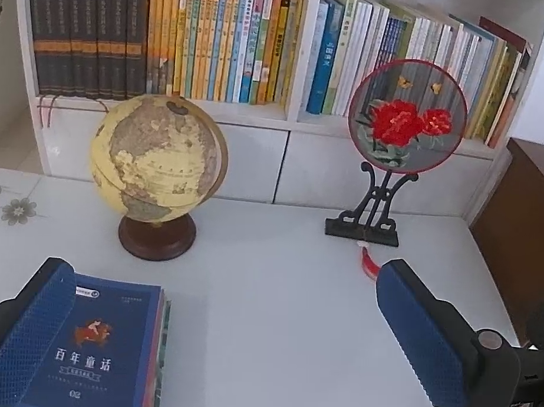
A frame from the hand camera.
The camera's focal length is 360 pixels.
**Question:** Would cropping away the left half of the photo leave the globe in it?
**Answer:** no

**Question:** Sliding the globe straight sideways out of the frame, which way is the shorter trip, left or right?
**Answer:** left

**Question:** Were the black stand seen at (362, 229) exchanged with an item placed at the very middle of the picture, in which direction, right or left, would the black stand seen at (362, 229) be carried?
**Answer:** left

